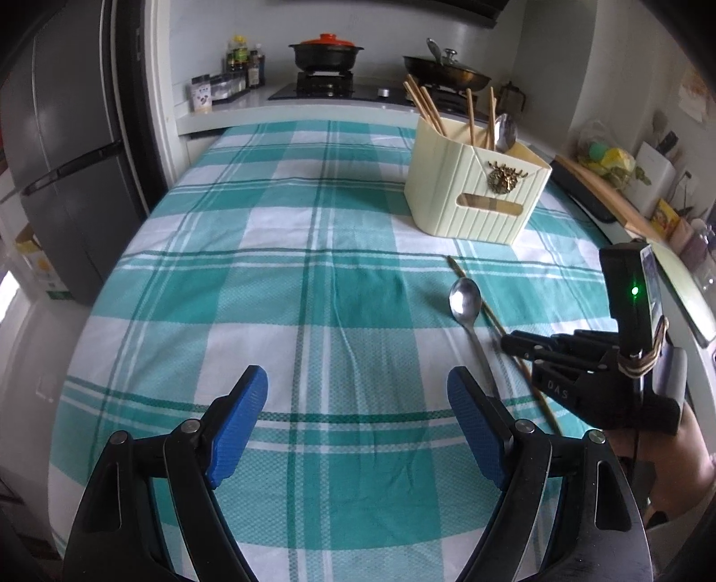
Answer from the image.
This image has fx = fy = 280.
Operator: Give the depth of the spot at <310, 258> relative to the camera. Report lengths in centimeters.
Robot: 28.3 centimeters
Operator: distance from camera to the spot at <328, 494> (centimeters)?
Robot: 14.5 centimeters
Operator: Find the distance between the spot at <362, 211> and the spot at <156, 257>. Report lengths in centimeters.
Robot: 26.7 centimeters
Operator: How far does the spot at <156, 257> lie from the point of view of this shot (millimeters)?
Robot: 265 millimeters
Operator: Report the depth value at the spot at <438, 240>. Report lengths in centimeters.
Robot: 32.3 centimeters
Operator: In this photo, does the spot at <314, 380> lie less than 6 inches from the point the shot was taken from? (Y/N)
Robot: N
